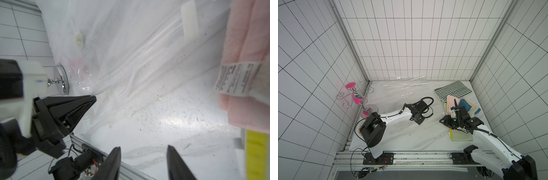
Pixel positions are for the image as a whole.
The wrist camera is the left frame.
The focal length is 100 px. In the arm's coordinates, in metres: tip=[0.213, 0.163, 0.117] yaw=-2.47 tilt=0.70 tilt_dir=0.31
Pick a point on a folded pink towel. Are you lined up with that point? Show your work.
Folded pink towel: pixel (250, 48)
Spot straight below the gripper: (184, 113)
Error right in the picture ≈ 0.061 m
Error up in the picture ≈ 0.087 m
Picture right, in the arm's axes = (cos(yaw), sin(yaw)) = (cos(-2.47), sin(-2.47)) = (-0.783, -0.622)
Picture up, in the arm's axes = (-sin(yaw), cos(yaw)) = (0.622, -0.783)
Move = error right * picture right + error up * picture up = 0.061 * (-0.783, -0.622) + 0.087 * (0.622, -0.783) = (0.006, -0.106) m
New position = tip + move = (0.213, 0.163) + (0.006, -0.106) = (0.219, 0.057) m
Length of the move = sqrt(0.006^2 + (-0.106)^2) = 0.106 m
Lined up (within 0.02 m)? 0.106 >= 0.02, so no
